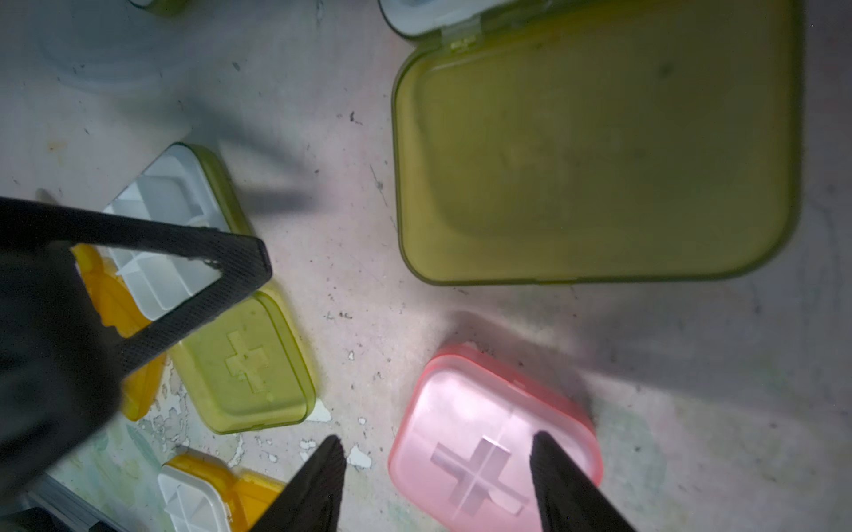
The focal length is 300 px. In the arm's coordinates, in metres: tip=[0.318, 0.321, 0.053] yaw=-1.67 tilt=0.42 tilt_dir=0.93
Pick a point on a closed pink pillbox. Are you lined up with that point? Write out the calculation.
Closed pink pillbox: at (461, 410)
Where the gripper would land: (451, 401)
Offset right in the image ≈ 0.003 m
Offset up in the image ≈ -0.003 m
Image right, in the arm's axes = (cos(yaw), sin(yaw)) = (cos(-1.67), sin(-1.67)) = (-0.099, -0.995)
Image up, in the arm's axes = (-sin(yaw), cos(yaw)) = (0.995, -0.099)
Move = offset right · image right + offset up · image up = 0.003 · (-0.099, -0.995) + (-0.003) · (0.995, -0.099) = (-0.003, -0.003) m
New position = tip + move = (0.318, 0.321) + (-0.003, -0.003) = (0.315, 0.318) m
Distance to move = √((-0.003)² + (-0.003)²) = 0.004 m
Lined up (within 0.02 m)? 0.004 < 0.02, so yes
